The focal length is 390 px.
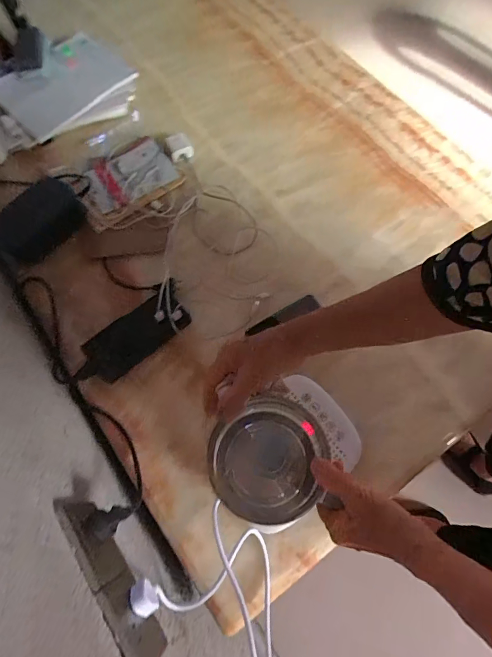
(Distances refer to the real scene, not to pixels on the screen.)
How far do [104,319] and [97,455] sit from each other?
23.3 cm

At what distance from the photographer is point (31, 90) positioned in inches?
31.50

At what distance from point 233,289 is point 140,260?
18.3 cm

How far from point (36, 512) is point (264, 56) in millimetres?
967

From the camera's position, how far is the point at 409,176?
2.526 feet

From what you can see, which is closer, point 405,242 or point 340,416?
point 340,416

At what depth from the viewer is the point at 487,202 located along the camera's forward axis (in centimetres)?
73.8

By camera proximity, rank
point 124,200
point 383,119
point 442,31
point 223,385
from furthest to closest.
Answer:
point 442,31, point 383,119, point 124,200, point 223,385

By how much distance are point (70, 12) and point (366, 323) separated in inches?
42.17

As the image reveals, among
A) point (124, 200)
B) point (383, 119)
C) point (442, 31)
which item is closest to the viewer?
point (124, 200)

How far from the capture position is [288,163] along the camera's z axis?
2.586 feet

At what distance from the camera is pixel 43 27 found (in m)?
0.88

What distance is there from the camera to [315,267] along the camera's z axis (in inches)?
27.42

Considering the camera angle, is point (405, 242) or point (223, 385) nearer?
point (223, 385)

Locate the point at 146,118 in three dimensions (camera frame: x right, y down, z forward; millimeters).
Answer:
(-217, -456, 843)

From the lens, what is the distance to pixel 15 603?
264 millimetres

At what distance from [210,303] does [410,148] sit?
0.54 meters

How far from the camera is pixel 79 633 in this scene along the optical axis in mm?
308

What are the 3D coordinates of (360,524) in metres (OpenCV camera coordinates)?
(0.106, 0.181, 0.359)

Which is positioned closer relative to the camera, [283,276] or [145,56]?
[283,276]

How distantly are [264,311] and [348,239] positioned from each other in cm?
22.0

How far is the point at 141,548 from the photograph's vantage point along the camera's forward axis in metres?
0.53

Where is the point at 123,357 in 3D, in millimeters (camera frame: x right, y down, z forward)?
(-200, 47, 630)
